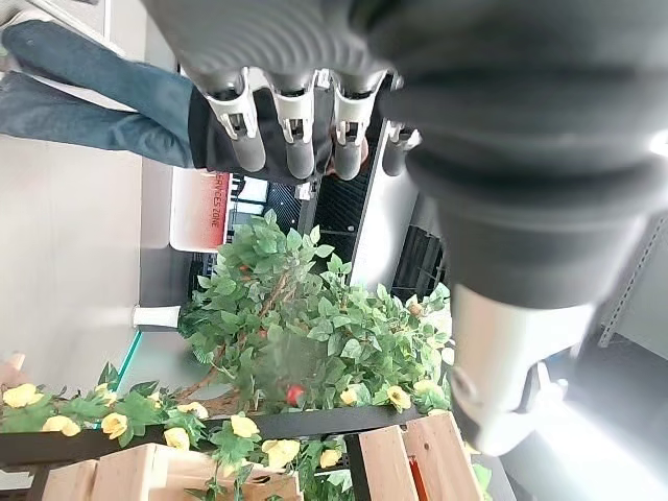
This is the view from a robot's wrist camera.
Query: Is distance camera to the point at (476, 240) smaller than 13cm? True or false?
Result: true
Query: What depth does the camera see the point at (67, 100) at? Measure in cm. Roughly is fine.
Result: 94
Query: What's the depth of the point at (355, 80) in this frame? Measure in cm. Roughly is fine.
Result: 12
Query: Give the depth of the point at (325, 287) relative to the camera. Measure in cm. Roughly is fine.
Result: 115
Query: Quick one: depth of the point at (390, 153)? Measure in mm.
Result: 188
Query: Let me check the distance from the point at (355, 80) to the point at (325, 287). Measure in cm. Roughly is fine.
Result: 104
